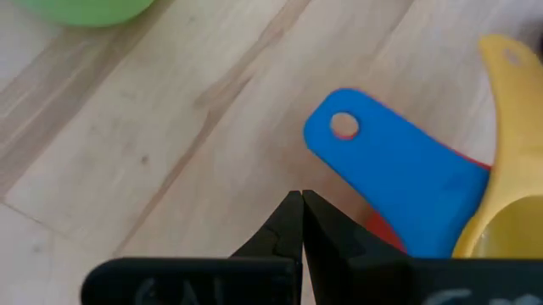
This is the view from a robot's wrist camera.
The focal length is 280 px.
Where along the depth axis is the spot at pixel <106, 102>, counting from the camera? 0.114 m
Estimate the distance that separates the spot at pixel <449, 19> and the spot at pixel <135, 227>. 0.209 m
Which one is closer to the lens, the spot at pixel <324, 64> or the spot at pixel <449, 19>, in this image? The spot at pixel <324, 64>
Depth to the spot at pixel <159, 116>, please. 0.120 m
